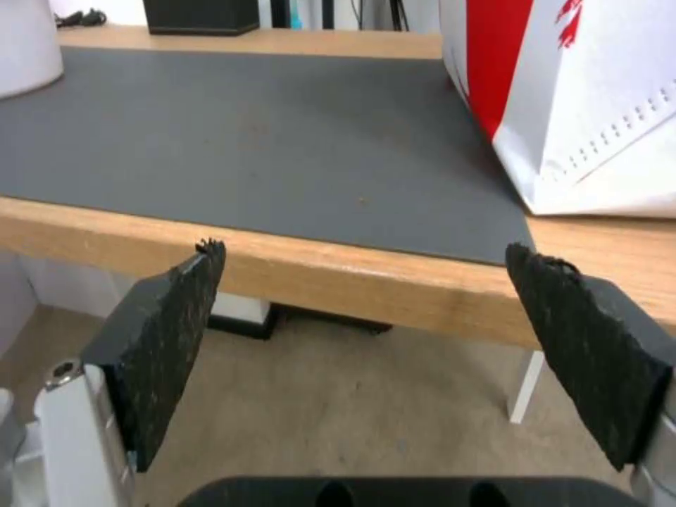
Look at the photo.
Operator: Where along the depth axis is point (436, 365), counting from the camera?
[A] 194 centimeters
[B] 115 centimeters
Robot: [B]
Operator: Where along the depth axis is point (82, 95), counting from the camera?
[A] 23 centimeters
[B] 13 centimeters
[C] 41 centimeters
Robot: [C]
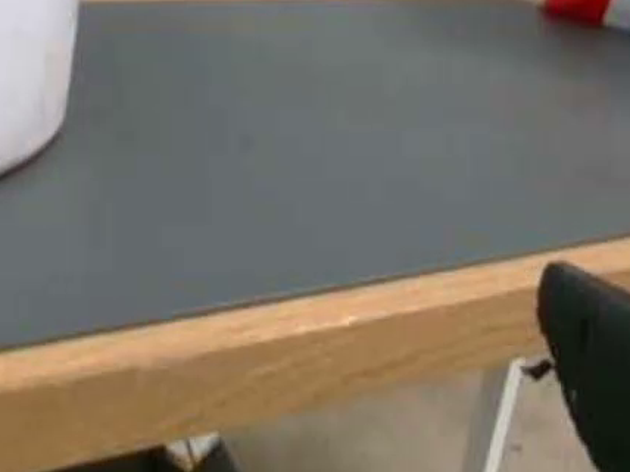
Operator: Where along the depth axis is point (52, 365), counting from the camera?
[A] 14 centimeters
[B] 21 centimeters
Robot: [B]
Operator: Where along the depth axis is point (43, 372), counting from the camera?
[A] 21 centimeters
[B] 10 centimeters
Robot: [A]
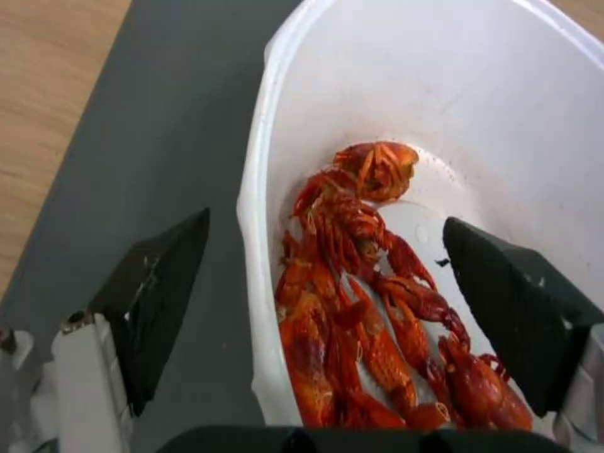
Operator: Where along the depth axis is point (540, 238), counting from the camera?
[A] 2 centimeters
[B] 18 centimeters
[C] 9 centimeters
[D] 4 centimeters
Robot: [B]
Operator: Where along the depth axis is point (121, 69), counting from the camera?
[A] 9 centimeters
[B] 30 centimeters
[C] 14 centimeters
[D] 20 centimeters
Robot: [D]
